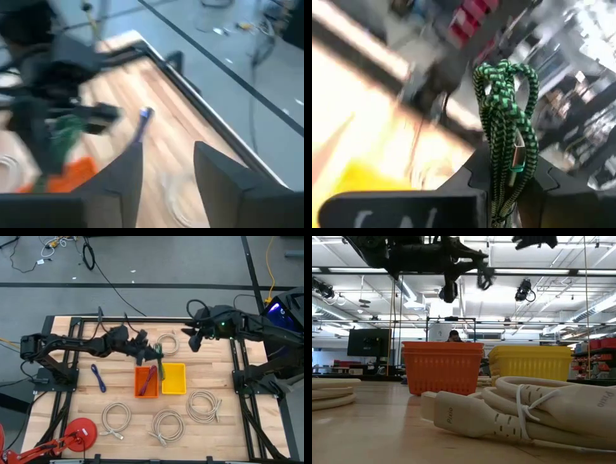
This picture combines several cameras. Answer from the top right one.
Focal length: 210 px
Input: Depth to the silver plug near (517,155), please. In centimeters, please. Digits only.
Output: 7.1
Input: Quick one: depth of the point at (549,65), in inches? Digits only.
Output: 169.3
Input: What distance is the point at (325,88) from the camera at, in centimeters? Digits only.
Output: 41.0
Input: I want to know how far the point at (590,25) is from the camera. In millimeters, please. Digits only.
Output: 3624
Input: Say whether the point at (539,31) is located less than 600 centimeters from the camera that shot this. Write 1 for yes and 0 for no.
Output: 1
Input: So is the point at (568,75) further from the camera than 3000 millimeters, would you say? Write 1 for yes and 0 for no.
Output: 1
